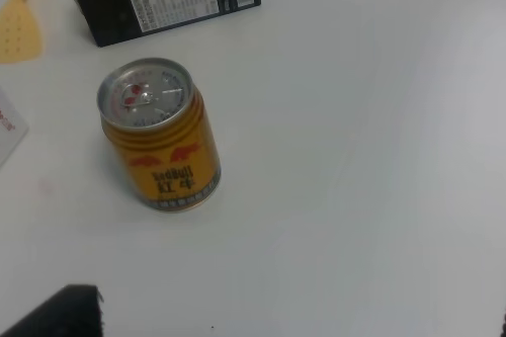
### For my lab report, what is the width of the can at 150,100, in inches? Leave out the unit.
2.4

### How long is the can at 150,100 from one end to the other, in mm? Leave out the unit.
107

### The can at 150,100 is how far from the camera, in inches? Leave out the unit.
15.3

